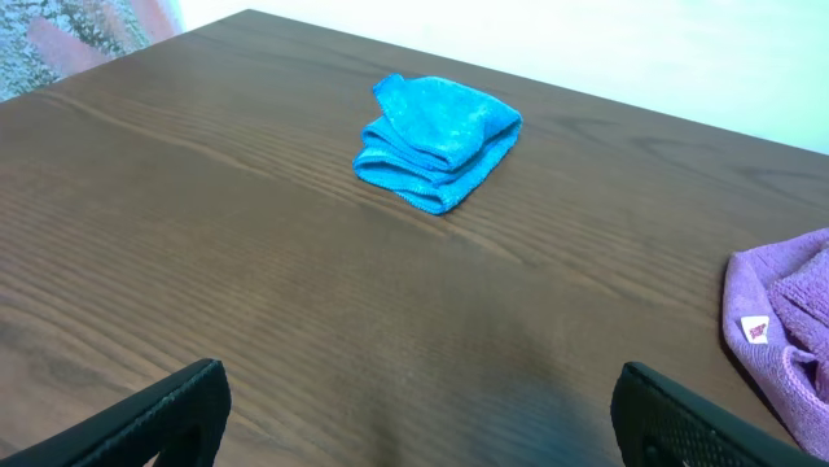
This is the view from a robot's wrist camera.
After a left-right mirror of this image, would the part of the lilac cloth near x=779, y=273 sit in the right or left half?
Options: left | right
=> left
A crop window starts centred on the image; to move it farther from the lilac cloth near x=779, y=273, should it slide right or left?
Options: right | left
=> left
